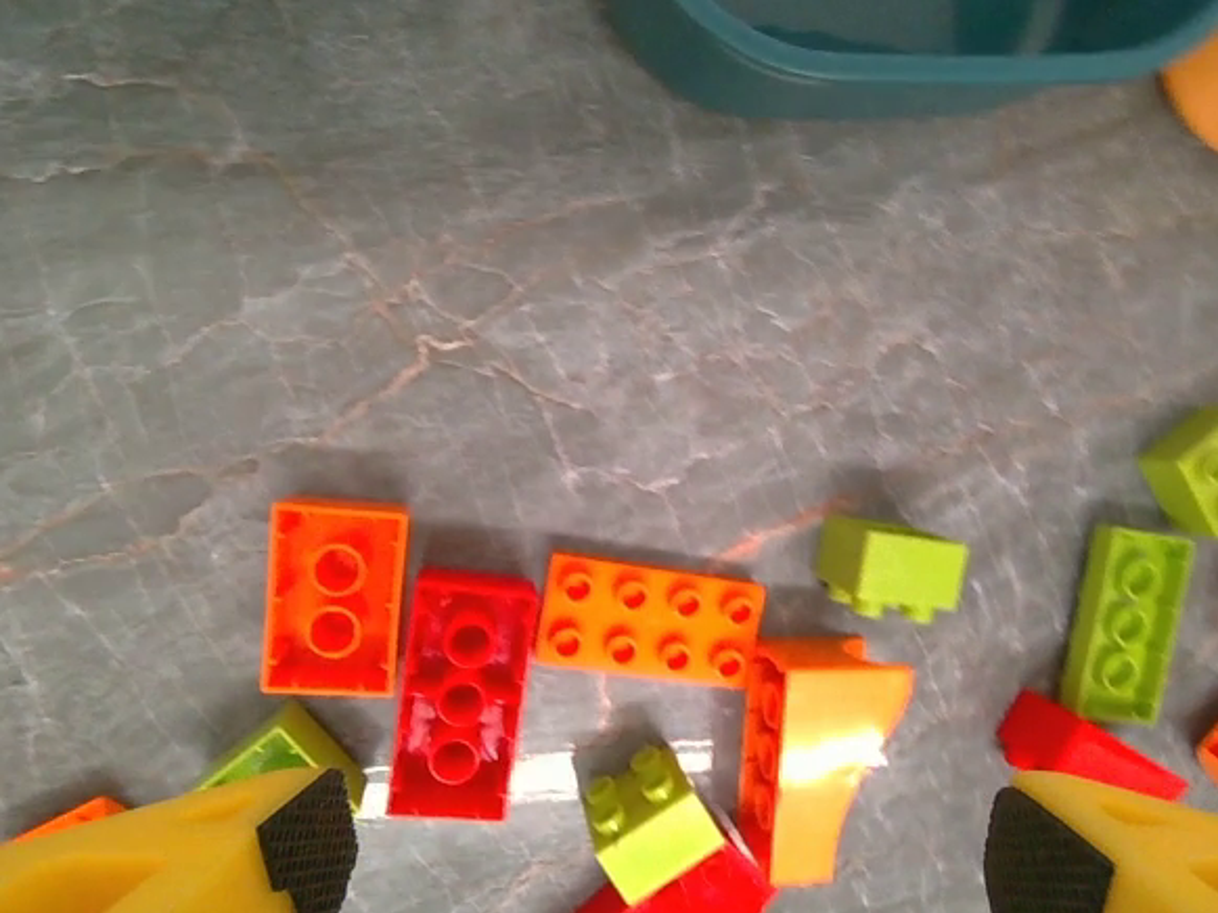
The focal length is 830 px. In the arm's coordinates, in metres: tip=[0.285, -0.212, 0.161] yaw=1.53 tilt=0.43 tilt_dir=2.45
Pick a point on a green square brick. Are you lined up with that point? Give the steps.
Green square brick: at (875, 566)
Where the gripper would land: (542, 576)
Gap right in the image ≈ 0.089 m
Gap up in the image ≈ 0.002 m
Image right, in the arm's axes = (cos(yaw), sin(yaw)) = (cos(1.53), sin(1.53)) = (0.041, 0.999)
Image up, in the arm's axes = (-sin(yaw), cos(yaw)) = (-0.999, 0.041)
Move = gap right × image right + gap up × image up = 0.089 × (0.041, 0.999) + 0.002 × (-0.999, 0.041) = (0.002, 0.089) m
Goal = tip + move = (0.285, -0.212) + (0.002, 0.089) = (0.287, -0.123) m
Distance to move = √(0.002² + 0.089²) = 0.089 m
Lined up (within 0.02 m)? 0.089 ≥ 0.02, so no
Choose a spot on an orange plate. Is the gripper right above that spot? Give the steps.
Orange plate: at (616, 616)
Where the gripper would land: (542, 576)
Gap right in the image ≈ 0.021 m
Gap up in the image ≈ -0.012 m
Image right, in the arm's axes = (cos(yaw), sin(yaw)) = (cos(1.53), sin(1.53)) = (0.041, 0.999)
Image up, in the arm's axes = (-sin(yaw), cos(yaw)) = (-0.999, 0.041)
Move = gap right × image right + gap up × image up = 0.021 × (0.041, 0.999) + (-0.012) × (-0.999, 0.041) = (0.013, 0.020) m
Goal = tip + move = (0.285, -0.212) + (0.013, 0.020) = (0.298, -0.192) m
Distance to move = √(0.013² + 0.020²) = 0.024 m
Lined up (within 0.02 m)? 0.024 ≥ 0.02, so no
